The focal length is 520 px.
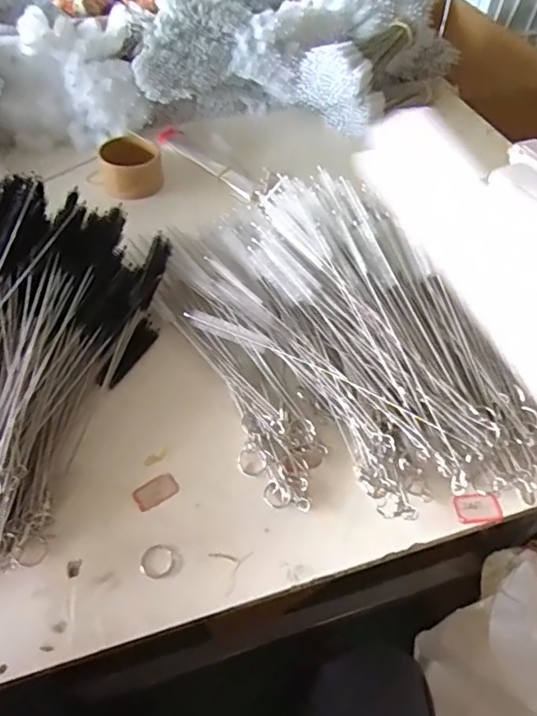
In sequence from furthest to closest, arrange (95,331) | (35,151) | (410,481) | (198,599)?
(35,151) > (95,331) > (410,481) > (198,599)

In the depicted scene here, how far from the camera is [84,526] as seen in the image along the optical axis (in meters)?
0.42

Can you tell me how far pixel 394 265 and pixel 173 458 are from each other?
28.5 centimetres

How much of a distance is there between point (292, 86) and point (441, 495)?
0.62 metres

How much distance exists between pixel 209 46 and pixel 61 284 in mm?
438

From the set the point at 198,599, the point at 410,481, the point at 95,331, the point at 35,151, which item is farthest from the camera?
the point at 35,151

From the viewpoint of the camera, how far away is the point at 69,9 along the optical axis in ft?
3.28

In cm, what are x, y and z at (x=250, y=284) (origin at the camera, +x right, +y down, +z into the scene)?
(-1.8, -7.6, 53.7)

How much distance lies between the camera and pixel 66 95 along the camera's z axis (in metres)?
0.69

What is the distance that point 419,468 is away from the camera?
438 millimetres

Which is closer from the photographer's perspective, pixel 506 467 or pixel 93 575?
pixel 93 575

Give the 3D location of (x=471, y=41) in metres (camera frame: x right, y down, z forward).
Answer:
(0.505, -0.786, 1.296)

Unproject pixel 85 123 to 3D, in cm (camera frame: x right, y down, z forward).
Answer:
(-25.6, -32.7, 72.7)

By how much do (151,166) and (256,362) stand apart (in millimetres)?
327

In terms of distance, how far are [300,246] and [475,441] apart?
24.8 centimetres

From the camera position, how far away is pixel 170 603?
388 millimetres

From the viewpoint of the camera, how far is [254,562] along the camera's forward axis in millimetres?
407

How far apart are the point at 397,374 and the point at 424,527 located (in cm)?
13.1

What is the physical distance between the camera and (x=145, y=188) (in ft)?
2.23

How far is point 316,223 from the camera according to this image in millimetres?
533

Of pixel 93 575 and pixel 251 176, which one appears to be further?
pixel 251 176

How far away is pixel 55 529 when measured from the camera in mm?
417

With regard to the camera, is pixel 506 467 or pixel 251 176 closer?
pixel 506 467
